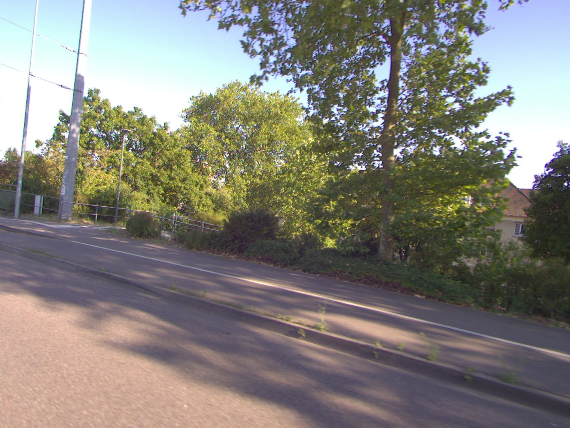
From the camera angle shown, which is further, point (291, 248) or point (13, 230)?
point (13, 230)

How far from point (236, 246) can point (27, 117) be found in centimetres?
1298

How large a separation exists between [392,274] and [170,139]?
2267cm

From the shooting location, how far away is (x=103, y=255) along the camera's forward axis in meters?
8.61

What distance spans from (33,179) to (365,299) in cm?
1725

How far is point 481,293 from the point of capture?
8.04 metres

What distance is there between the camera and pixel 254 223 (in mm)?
10723

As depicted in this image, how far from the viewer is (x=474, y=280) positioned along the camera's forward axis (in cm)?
872

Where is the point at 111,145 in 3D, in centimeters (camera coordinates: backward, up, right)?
(-2692, 505, -1339)

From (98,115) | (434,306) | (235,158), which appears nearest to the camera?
(434,306)

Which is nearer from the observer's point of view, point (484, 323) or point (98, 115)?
point (484, 323)

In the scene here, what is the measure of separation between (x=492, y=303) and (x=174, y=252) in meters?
8.44

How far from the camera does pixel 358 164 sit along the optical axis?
32.4 ft

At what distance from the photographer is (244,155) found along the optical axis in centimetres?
3951

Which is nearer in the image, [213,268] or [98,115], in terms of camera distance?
[213,268]

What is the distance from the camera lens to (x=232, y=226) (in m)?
10.9

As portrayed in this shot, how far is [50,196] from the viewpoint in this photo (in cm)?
1714

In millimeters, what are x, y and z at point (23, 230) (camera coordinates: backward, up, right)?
(-11605, -551, -8823)

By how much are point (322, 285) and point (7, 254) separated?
7.35m

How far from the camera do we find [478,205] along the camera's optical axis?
7299 millimetres

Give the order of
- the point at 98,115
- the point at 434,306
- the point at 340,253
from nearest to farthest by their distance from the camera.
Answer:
the point at 434,306
the point at 340,253
the point at 98,115

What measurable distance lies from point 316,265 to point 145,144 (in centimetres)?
2074

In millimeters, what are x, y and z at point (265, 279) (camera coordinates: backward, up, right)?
(-7823, -1387, -426)
